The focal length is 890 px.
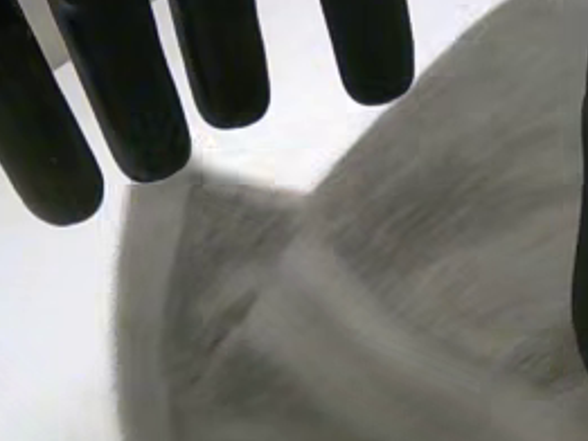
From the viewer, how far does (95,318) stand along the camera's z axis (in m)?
0.420

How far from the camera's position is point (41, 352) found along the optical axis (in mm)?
414

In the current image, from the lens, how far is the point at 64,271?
467 mm

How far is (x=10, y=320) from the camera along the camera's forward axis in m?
0.449

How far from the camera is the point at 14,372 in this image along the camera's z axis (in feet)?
1.348
